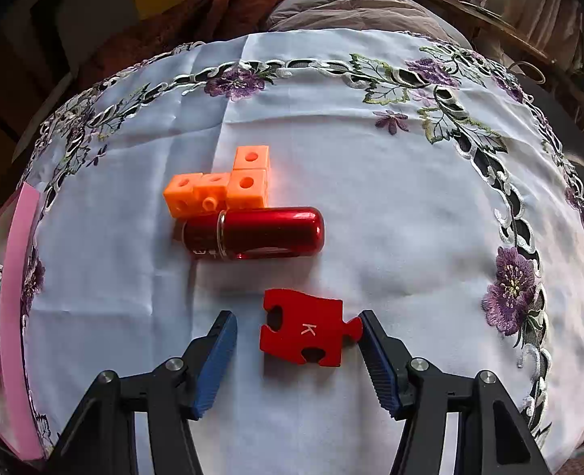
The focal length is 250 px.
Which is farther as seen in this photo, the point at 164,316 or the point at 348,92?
the point at 348,92

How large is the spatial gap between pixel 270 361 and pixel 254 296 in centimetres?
3.4

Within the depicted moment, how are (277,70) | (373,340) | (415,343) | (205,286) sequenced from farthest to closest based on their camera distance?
(277,70)
(205,286)
(415,343)
(373,340)

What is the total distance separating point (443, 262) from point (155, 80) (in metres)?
0.34

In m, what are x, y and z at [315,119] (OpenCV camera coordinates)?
(0.017, -0.089, 0.171)

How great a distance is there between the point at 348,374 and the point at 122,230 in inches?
6.68

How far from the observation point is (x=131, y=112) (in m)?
0.20

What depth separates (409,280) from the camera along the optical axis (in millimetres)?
122

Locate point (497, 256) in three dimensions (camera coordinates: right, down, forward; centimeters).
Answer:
(13.4, 1.0, 12.1)

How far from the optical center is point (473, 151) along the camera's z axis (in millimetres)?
154

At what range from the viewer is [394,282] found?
0.12 metres

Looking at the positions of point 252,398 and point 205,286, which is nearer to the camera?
point 252,398

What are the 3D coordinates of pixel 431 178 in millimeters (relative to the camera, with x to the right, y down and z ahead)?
(95, -41, 147)

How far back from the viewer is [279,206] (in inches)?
5.72

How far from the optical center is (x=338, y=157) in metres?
0.16

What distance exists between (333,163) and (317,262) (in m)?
0.07

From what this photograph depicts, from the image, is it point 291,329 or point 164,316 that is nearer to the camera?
point 291,329

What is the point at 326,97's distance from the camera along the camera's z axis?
0.594 feet

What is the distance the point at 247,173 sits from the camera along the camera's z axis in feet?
0.44

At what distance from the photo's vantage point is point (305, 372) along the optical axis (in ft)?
0.35

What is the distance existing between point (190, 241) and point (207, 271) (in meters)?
0.02

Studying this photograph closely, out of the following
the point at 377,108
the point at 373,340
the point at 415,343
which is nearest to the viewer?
the point at 373,340

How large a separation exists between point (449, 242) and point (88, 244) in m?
0.25
